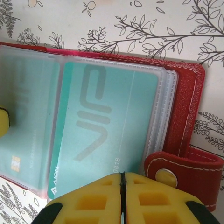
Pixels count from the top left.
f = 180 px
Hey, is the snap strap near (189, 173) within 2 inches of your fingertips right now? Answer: yes
